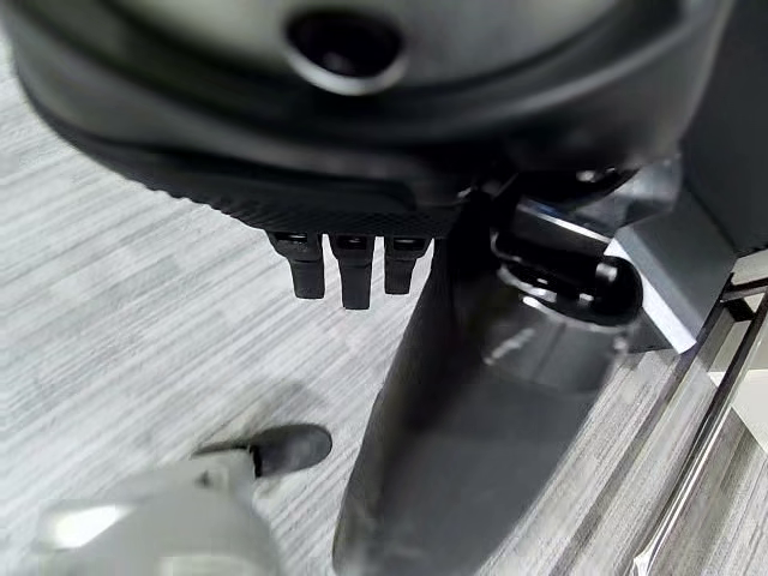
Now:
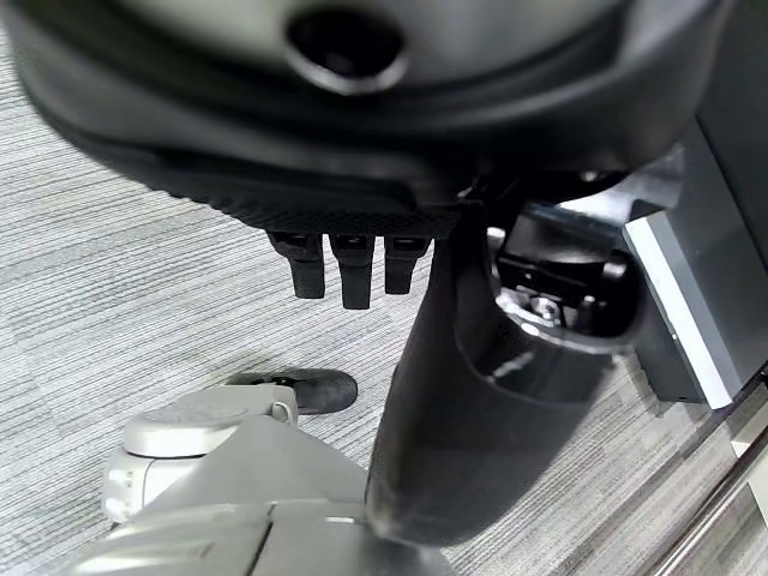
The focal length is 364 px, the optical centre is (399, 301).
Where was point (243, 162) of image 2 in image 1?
on the gripper
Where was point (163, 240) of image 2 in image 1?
[84, 331]
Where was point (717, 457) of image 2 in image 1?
[697, 392]
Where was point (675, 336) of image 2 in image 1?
hidden
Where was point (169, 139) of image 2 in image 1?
on the gripper
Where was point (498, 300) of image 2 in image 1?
moved
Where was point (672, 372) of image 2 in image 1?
hidden
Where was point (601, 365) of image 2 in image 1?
on the gripper
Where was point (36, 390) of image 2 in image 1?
out of view
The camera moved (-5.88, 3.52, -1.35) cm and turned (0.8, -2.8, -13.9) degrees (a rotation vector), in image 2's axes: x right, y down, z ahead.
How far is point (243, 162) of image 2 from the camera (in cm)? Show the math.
In image 1: it moves with the camera, so can't triangulate
Estimated depth ≈ 6.3 cm
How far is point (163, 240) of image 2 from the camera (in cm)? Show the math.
In image 1: (84, 331)
Lens distortion: small
With the camera's turn undone = (84, 331) rotated by (-0.8, 2.8, 13.9) degrees = (115, 263)
Parallax in x = 115 − 163 = -48 px
Pixels from centre = 115 − 399 = -284 px
Depth = (focal length × move right − pixels from centre × move ahead) ÷ parallax = (364 × (-5.88) − (-284) × (-1.35)) ÷ (-48) = (-2140.32 − 383.4) ÷ (-48) = -2523.72 ÷ (-48) = 52.6 cm
